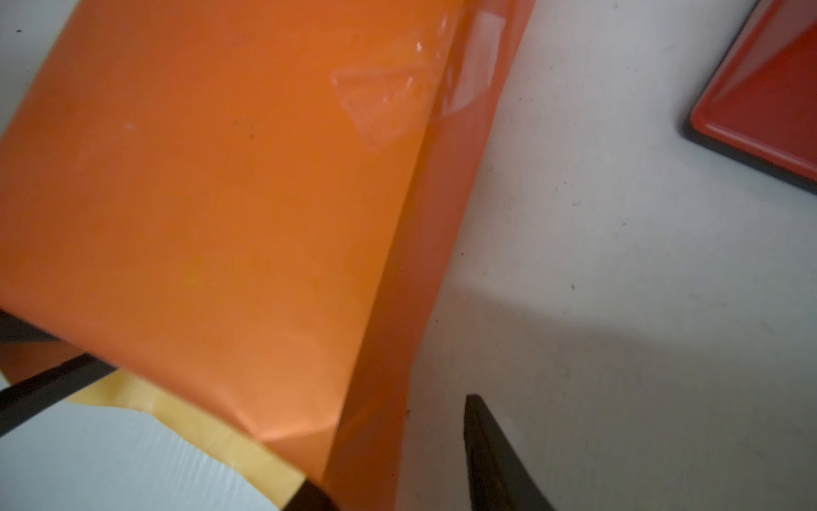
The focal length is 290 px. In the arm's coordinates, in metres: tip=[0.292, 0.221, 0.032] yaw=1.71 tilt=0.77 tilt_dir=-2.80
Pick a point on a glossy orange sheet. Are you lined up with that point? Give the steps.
Glossy orange sheet: pixel (242, 151)
Where the gripper would land if lowered vertically: (425, 398)
Offset right in the image ≈ -0.025 m
Offset up in the image ≈ 0.057 m
Image right, in the arm's axes = (cos(yaw), sin(yaw)) = (cos(1.71), sin(1.71)) = (-0.139, 0.990)
Image up, in the arm's axes = (-sin(yaw), cos(yaw)) = (-0.990, -0.139)
Move = offset right × image right + offset up × image up = -0.025 × (-0.139, 0.990) + 0.057 × (-0.990, -0.139) = (-0.053, -0.033) m
Target = tip + move = (0.292, 0.221) + (-0.053, -0.033) = (0.239, 0.188) m
Distance to move = √((-0.053)² + (-0.033)²) = 0.062 m
Lined up (within 0.02 m)? 0.062 ≥ 0.02, so no
